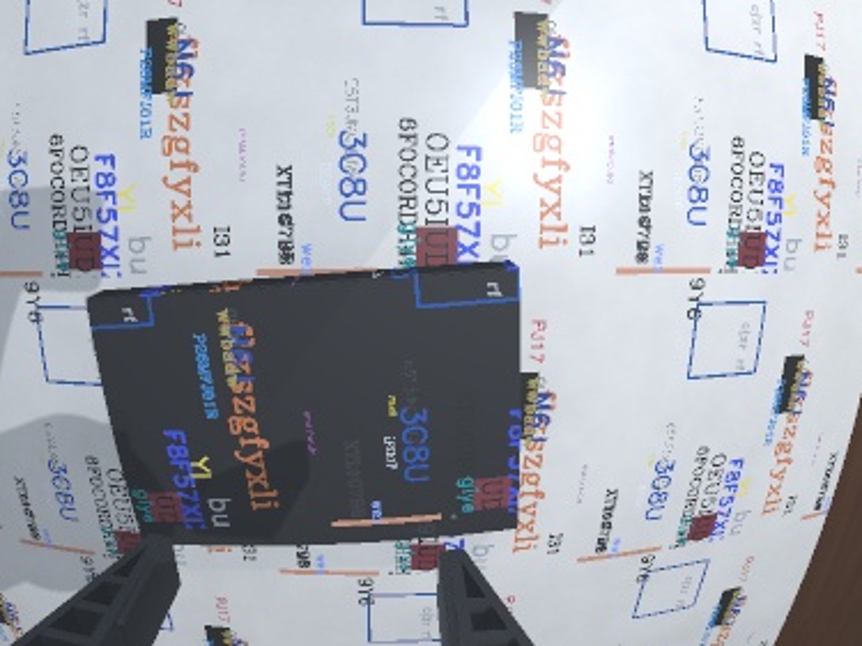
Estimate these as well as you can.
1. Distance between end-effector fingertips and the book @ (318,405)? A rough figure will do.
The separation between the fingertips and the book @ (318,405) measures 13 centimeters.
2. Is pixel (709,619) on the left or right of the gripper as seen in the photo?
With respect to the fingers, pixel (709,619) is located on the right.
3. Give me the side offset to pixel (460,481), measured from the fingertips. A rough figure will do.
The sideways correction needed to align the end effector with pixel (460,481) is 6 centimeters right.
